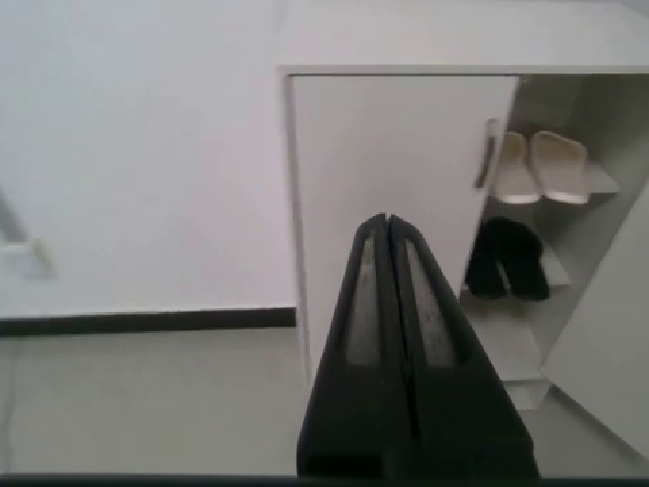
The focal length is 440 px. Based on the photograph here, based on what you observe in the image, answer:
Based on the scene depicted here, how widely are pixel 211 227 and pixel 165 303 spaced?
30.0 centimetres

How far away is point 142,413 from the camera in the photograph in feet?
3.594

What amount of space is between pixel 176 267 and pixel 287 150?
26.26 inches

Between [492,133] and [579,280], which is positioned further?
[579,280]

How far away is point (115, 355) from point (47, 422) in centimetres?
20.5

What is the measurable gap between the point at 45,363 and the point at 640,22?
4.820ft

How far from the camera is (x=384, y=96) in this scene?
517 mm

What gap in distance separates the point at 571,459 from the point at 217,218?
39.44 inches

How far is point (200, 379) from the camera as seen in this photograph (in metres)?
1.154

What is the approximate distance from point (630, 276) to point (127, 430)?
111.6 centimetres

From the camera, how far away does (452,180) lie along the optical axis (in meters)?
0.601

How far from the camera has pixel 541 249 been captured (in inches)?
35.58

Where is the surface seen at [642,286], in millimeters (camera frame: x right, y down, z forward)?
(537, 72, 711)

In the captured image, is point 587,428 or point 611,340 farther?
point 587,428

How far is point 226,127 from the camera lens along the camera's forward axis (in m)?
0.871

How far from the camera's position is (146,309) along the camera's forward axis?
1.202 m

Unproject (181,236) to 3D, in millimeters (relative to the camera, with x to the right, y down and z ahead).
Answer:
(-328, -17, 1045)

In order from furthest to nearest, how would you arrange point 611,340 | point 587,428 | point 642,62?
point 587,428, point 611,340, point 642,62

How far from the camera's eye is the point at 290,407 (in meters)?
1.100

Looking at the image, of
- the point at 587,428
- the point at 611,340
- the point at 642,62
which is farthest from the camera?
the point at 587,428

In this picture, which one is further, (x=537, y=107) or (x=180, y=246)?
(x=180, y=246)

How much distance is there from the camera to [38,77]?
80.5 centimetres

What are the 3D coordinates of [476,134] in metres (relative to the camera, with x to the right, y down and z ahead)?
(0.194, -0.139, 0.556)
